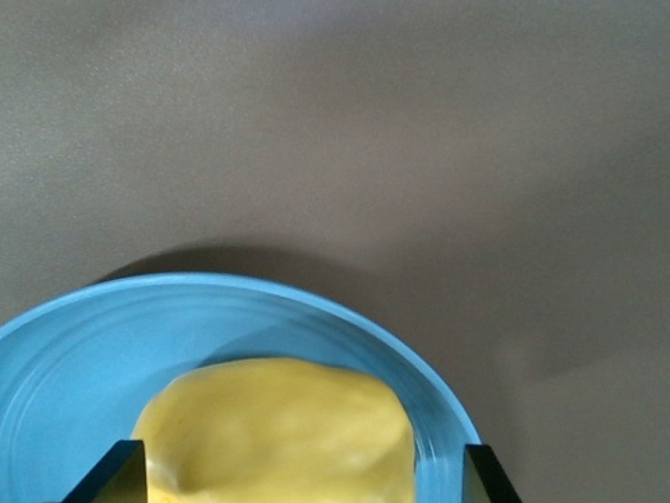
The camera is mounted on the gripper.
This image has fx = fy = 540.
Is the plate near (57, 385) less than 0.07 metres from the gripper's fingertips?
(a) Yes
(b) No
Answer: b
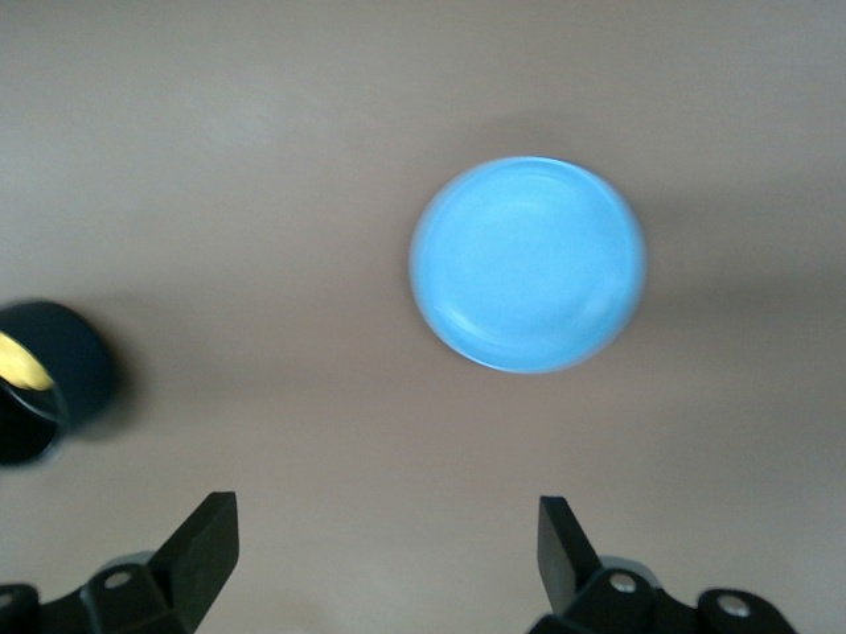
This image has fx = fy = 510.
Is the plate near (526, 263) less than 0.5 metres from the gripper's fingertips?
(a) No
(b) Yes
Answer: b
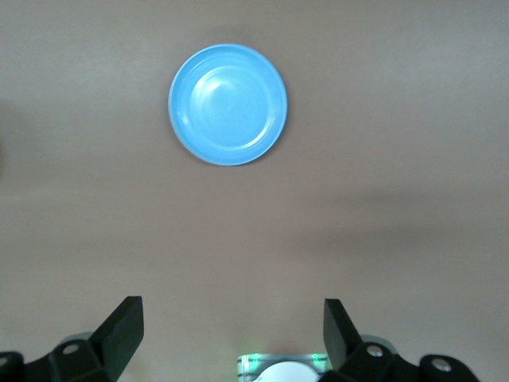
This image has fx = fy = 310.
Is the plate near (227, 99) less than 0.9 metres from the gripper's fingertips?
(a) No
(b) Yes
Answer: b
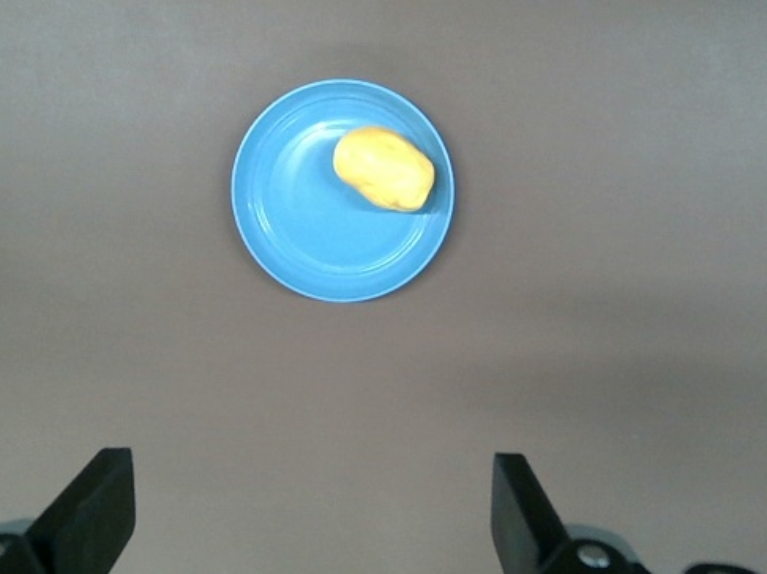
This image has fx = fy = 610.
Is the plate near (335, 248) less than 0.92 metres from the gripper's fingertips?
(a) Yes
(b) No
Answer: a
